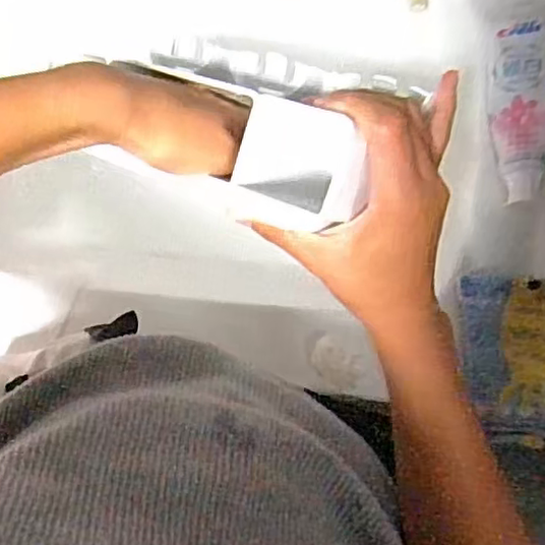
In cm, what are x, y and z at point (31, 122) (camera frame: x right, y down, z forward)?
(-11.0, -6.7, 28.2)

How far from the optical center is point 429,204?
0.339 m

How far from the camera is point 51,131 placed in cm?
29.2

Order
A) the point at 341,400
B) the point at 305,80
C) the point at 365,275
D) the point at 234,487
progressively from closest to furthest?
the point at 234,487 < the point at 365,275 < the point at 305,80 < the point at 341,400

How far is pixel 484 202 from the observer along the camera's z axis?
559 millimetres

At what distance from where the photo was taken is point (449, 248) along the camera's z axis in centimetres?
56.8

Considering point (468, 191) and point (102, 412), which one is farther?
point (468, 191)

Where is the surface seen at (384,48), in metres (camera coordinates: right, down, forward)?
(0.092, -0.192, 0.597)

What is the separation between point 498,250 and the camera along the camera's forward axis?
55.2 centimetres

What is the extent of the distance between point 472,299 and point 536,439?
0.116m

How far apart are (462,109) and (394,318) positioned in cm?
28.9

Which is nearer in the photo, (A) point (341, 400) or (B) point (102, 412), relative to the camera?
(B) point (102, 412)

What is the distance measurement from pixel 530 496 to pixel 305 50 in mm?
422

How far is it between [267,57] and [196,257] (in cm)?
21.8

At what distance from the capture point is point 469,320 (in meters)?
0.540

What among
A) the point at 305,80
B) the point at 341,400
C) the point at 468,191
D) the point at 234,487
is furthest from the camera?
the point at 468,191

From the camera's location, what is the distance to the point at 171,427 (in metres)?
0.303

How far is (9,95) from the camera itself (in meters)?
0.278

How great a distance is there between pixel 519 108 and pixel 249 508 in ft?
1.376

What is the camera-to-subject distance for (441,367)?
36.2cm

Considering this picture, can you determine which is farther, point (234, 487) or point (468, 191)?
point (468, 191)

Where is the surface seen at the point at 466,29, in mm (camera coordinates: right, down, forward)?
(156, -200, 586)

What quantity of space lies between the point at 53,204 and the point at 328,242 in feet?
1.186
